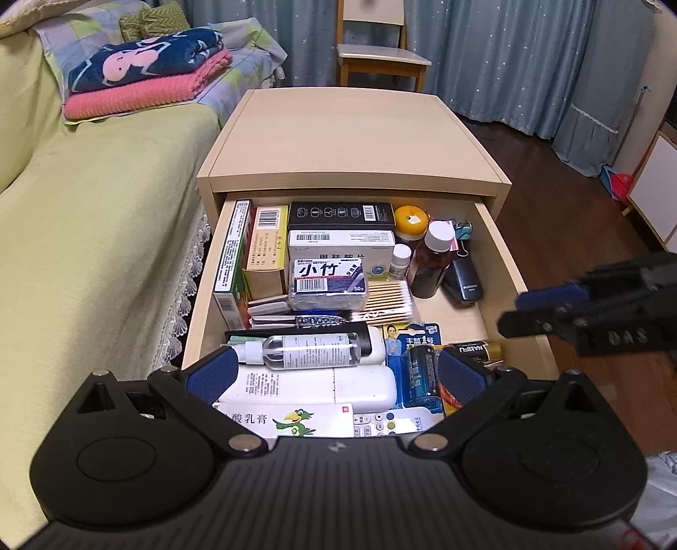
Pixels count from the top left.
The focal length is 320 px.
Prompt: The white cap at pixel 440,236 is how far from the camera in cm? Roughly is fine. Answer in JSON.
Response: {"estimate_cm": 33}

Prompt: Need depth of the wooden chair at pixel 381,55 from the camera. Measure in cm. Roughly is fine. Answer in JSON.
Response: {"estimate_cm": 113}

Prompt: Which one is deeper in the image, the pale wood drawer at pixel 504,262 or point 535,74? Answer in JSON.
Response: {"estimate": "point 535,74"}

Prompt: which is deeper the nightstand at pixel 351,136 or point 318,541
Answer in JSON.
Response: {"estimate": "nightstand at pixel 351,136"}

Prompt: What's the range from the camera to the green-covered sofa at pixel 85,237 in cm? Roughly is fine. Answer in JSON.
Response: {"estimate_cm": 37}

Prompt: How far back from the lens is point 172,400 in cm? Roughly is fine. Answer in JSON.
Response: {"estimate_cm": 7}

Prompt: i need the depth for point 493,173
Measure in cm. Roughly is fine. Answer in JSON.
Response: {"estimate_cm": 39}

